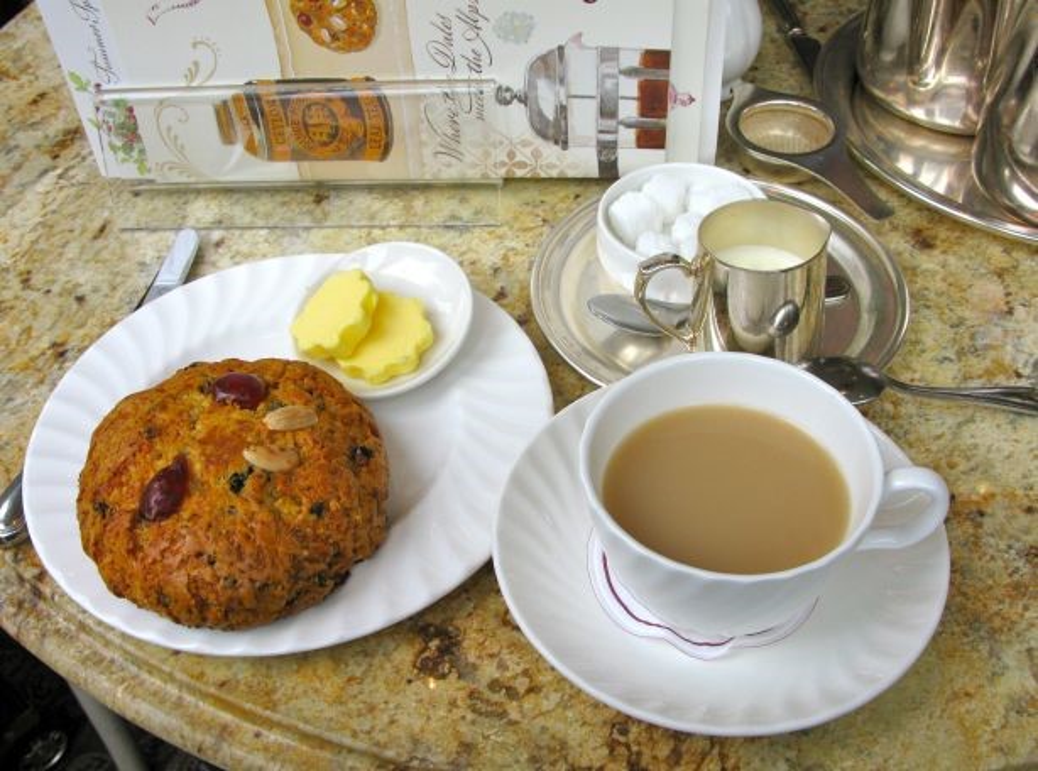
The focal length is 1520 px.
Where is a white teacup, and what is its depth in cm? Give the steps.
Location: (790, 404)
Edges: (580, 472), (945, 509)
Size in the image = √((945 - 580)² + (509 - 472)²) = 367 px
Actual size ≈ 11.0 cm
Distance from the camera = focal length × actual size / size in the image = 1520 × 11.0 / 367 = 45.6 cm
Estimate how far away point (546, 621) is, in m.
0.46
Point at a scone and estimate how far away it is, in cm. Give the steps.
Location: (232, 491)
Edges: (80, 531), (384, 453)
Size in the image = √((384 - 80)² + (531 - 453)²) = 314 px
Actual size ≈ 10.0 cm
Distance from the camera = focal length × actual size / size in the image = 1520 × 10.0 / 314 = 48.4 cm
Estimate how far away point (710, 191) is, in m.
0.59
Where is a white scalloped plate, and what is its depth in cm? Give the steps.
Location: (415, 428)
Edges: (29, 448), (516, 453)
Size in the image = √((516 - 29)² + (453 - 448)²) = 487 px
Actual size ≈ 17.3 cm
Distance from the camera = focal length × actual size / size in the image = 1520 × 17.3 / 487 = 54.0 cm
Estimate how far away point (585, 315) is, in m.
0.59
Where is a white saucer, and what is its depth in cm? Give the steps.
Location: (680, 682)
Edges: (494, 560), (910, 665)
Size in the image = √((910 - 494)² + (665 - 560)²) = 429 px
Actual size ≈ 13.0 cm
Distance from the camera = focal length × actual size / size in the image = 1520 × 13.0 / 429 = 46.1 cm
